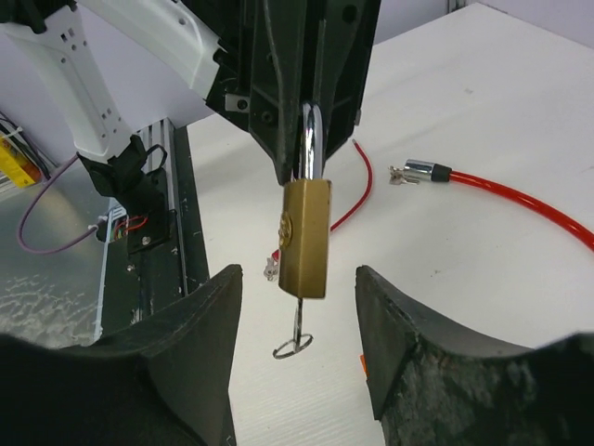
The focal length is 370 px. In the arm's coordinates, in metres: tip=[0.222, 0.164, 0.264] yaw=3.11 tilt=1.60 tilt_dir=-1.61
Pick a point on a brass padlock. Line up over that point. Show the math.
Brass padlock: at (306, 237)
Where the gripper would land: (298, 272)
Gap right in the image ≈ 0.011 m
Gap up in the image ≈ -0.010 m (measured parallel to the ground, though from here the point appears above the landing spot)
Image right, in the arm's axes = (cos(yaw), sin(yaw)) = (cos(3.11), sin(3.11)) = (-1.000, 0.032)
Image up, in the arm's axes = (-sin(yaw), cos(yaw)) = (-0.032, -1.000)
Move = gap right × image right + gap up × image up = 0.011 × (-1.000, 0.032) + (-0.010) × (-0.032, -1.000) = (-0.011, 0.010) m
New position = tip + move = (0.222, 0.164) + (-0.011, 0.010) = (0.211, 0.174) m
Distance to move = √((-0.011)² + 0.010²) = 0.015 m
Lined up to begin with (within 0.02 m)? 0.015 < 0.02, so yes
